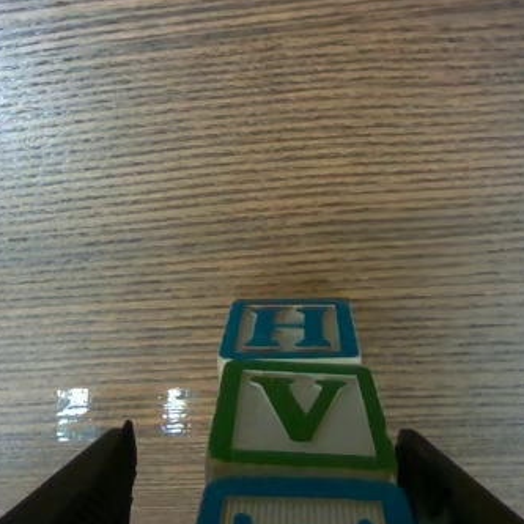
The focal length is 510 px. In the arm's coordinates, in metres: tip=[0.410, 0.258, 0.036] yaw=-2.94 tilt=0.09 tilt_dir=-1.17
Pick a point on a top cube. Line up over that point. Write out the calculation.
Top cube: at (279, 329)
Spot straight below the gripper: (266, 339)
Error right in the image ≈ 0.003 m
Error up in the image ≈ 0.014 m
Image right, in the arm's axes = (cos(yaw), sin(yaw)) = (cos(-2.94), sin(-2.94)) = (-0.980, -0.200)
Image up, in the arm's axes = (-sin(yaw), cos(yaw)) = (0.200, -0.980)
Move = error right · image right + error up · image up = 0.003 · (-0.980, -0.200) + 0.014 · (0.200, -0.980) = (0.000, -0.014) m
New position = tip + move = (0.410, 0.258) + (0.000, -0.014) = (0.410, 0.244) m
Distance to move = √(0.000² + (-0.014)²) = 0.014 m
Lined up to begin with (within 0.02 m)? 0.014 < 0.02, so yes
